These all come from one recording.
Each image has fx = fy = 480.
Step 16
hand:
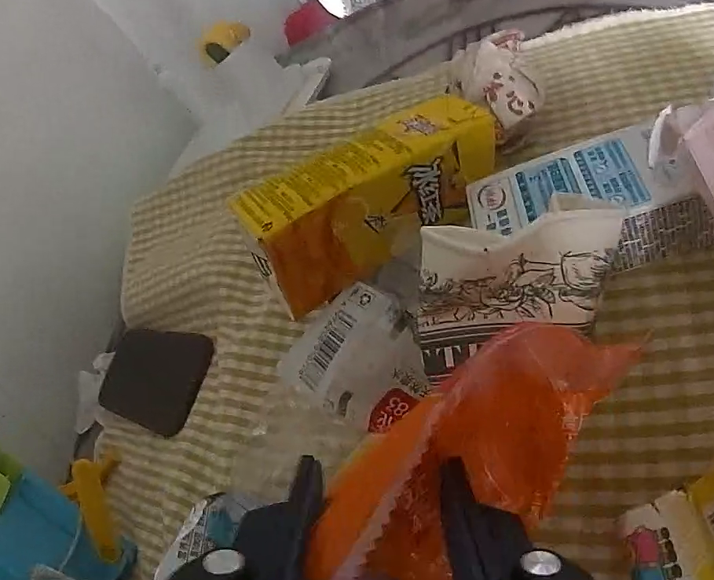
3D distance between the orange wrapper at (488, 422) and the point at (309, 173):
14.5 cm
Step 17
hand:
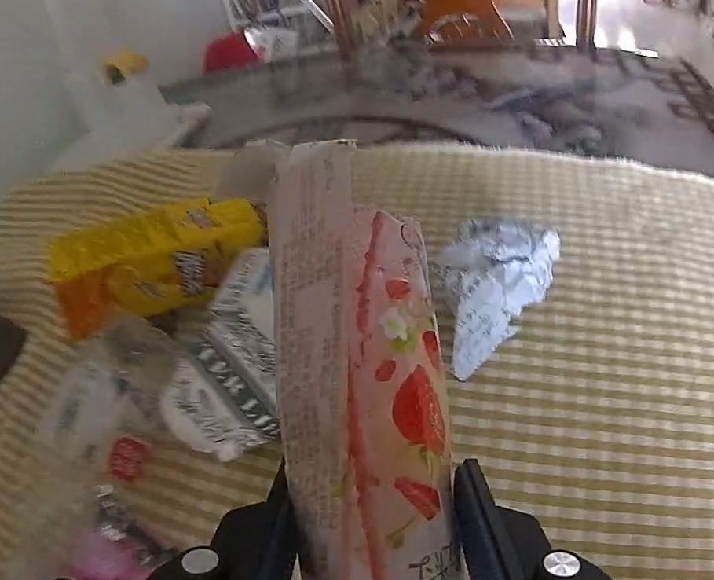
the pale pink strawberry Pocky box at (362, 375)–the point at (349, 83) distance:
53.4 cm
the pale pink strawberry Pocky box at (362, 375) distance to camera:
10.2 cm
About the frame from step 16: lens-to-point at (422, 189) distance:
22.4 cm
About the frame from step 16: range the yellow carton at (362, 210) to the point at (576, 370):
12.3 cm
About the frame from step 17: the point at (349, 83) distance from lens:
56.0 cm
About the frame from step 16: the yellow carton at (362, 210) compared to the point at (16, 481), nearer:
the yellow carton at (362, 210)
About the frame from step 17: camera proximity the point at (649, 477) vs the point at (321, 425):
the point at (321, 425)
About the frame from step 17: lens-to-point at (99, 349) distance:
22.8 cm
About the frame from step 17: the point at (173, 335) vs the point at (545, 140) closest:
the point at (173, 335)
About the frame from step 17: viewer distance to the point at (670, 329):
23.6 cm
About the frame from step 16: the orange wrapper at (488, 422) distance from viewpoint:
11.3 cm
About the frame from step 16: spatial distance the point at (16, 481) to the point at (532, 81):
41.3 cm
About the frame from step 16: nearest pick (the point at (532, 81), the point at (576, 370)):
the point at (576, 370)
